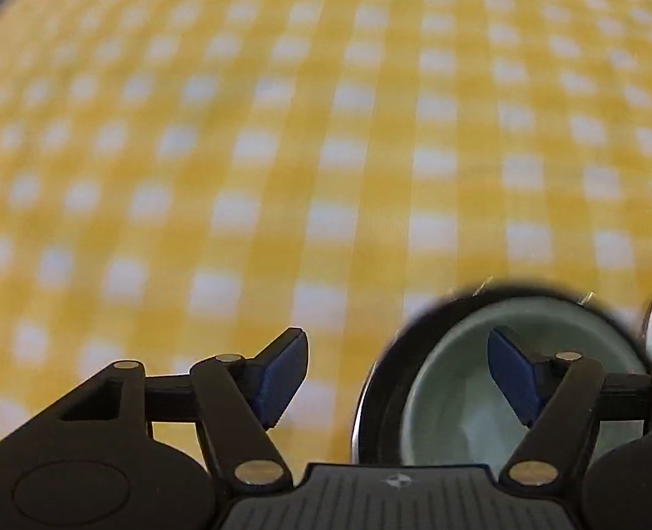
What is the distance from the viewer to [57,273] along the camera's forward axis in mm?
275

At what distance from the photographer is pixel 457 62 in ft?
1.121

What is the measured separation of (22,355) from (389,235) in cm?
24.8

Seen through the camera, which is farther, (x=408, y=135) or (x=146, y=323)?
(x=408, y=135)

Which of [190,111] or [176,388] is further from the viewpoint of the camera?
[190,111]

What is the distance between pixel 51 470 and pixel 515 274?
25.5 centimetres

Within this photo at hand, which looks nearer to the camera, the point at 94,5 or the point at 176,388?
the point at 176,388

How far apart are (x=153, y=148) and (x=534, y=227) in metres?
0.267

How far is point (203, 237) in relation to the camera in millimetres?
281

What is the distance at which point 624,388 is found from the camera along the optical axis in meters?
0.086

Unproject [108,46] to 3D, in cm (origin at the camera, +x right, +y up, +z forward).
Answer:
(-21.7, 20.0, 37.8)

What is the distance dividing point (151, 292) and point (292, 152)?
0.129m

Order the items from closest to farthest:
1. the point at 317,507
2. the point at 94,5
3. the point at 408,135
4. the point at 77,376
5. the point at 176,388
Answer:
the point at 317,507 < the point at 176,388 < the point at 77,376 < the point at 408,135 < the point at 94,5

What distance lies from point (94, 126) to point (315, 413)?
10.82 inches

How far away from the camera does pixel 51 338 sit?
0.255 metres

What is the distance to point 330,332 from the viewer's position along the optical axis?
25.1 cm

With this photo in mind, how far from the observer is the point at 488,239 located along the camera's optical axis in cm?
27.1

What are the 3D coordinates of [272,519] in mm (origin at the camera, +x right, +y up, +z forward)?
(-7, -31, 51)

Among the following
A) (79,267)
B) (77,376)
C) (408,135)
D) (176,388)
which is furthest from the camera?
(408,135)

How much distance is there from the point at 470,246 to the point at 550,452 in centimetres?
21.7

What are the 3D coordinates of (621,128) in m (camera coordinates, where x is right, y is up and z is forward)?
(0.233, 0.107, 0.307)

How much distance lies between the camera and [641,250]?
0.259 metres

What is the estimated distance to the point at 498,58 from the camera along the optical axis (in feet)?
1.129
